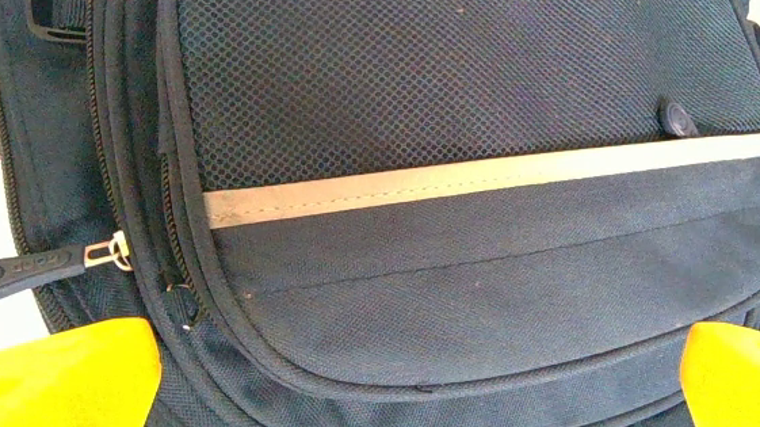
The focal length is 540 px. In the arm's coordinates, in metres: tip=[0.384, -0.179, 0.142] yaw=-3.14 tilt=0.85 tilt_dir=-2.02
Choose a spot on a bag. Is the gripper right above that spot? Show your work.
Bag: at (430, 151)
Going straight down, the gripper lands at: (330, 333)
Gap right in the image ≈ 0.025 m
Gap up in the image ≈ 0.051 m
Image right, in the arm's axes = (cos(yaw), sin(yaw)) = (cos(-3.14), sin(-3.14)) = (-1.000, -0.002)
Image up, in the arm's axes = (-sin(yaw), cos(yaw)) = (0.002, -1.000)
Move = gap right × image right + gap up × image up = 0.025 × (-1.000, -0.002) + 0.051 × (0.002, -1.000) = (-0.025, -0.051) m
New position = tip + move = (0.384, -0.179) + (-0.025, -0.051) = (0.359, -0.230) m
Distance to move = √((-0.025)² + (-0.051)²) = 0.057 m
Lined up (within 0.02 m)? 0.057 ≥ 0.02, so no
